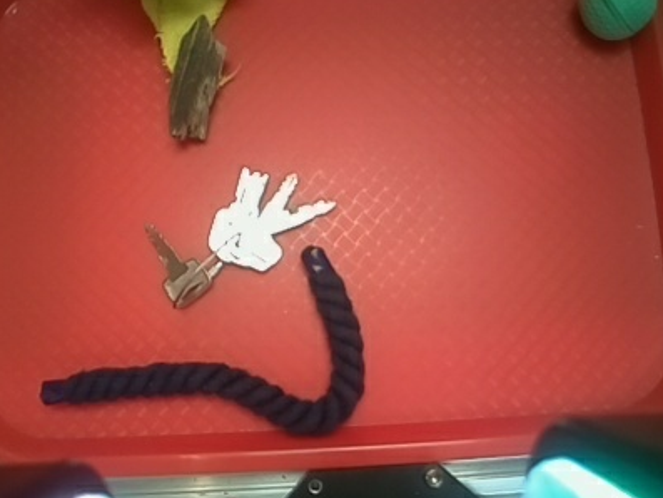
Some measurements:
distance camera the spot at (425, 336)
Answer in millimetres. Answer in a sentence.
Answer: The z-distance from the camera to the spot at (425, 336) is 292 millimetres.
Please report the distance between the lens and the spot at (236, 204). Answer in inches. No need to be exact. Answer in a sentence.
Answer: Looking through the camera, the spot at (236, 204) is about 12 inches away.
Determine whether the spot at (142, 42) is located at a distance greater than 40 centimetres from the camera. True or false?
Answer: false
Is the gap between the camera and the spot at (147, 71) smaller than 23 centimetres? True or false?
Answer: false
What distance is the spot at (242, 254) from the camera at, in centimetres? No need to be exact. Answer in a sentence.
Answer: Measured from the camera, the spot at (242, 254) is 29 centimetres away.
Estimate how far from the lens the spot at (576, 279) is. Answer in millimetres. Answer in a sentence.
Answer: Seen from the camera, the spot at (576, 279) lies at a depth of 300 millimetres.
